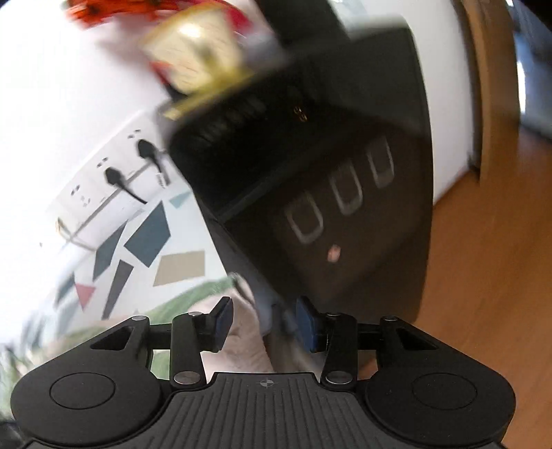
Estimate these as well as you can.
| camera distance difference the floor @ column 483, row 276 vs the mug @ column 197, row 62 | 18.6 in |
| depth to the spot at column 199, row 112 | 7.4 in |
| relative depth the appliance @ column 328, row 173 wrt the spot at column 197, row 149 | 3.3 in |
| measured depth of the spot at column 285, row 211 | 11.1 in |
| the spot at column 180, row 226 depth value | 14.2 in |
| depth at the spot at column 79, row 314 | 13.6 in |
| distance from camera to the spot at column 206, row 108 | 7.4 in |
